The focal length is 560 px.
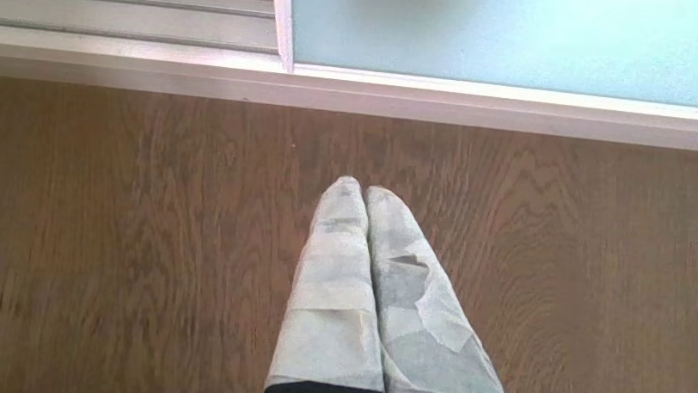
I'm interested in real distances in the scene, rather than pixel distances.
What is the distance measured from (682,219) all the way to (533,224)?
7.65 inches

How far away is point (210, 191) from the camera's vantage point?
0.646 m

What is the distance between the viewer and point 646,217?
71.5 centimetres

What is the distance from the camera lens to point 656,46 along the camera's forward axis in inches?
20.04

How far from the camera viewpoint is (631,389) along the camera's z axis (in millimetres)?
658

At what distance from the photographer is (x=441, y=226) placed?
68.1 cm

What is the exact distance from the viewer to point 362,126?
2.270 ft

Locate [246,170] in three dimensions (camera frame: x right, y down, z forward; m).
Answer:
(-0.124, -0.030, 0.656)

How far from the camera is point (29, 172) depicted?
0.625 m

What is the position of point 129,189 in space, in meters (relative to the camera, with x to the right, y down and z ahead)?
(-0.259, -0.008, 0.634)

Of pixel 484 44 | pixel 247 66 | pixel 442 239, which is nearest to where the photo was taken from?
pixel 484 44

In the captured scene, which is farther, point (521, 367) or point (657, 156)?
point (657, 156)

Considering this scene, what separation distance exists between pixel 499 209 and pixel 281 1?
373mm

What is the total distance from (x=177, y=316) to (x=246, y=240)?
11.6 centimetres

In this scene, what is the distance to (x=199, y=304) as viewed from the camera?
2.019ft

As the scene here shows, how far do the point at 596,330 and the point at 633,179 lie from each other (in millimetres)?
200

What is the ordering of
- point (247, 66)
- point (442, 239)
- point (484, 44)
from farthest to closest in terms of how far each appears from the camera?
point (442, 239)
point (247, 66)
point (484, 44)

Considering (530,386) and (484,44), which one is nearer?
(484,44)

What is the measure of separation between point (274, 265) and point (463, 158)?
269 millimetres

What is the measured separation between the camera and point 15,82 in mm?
643

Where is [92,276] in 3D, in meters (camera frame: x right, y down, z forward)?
(-0.294, 0.091, 0.608)

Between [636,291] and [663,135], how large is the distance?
194 millimetres
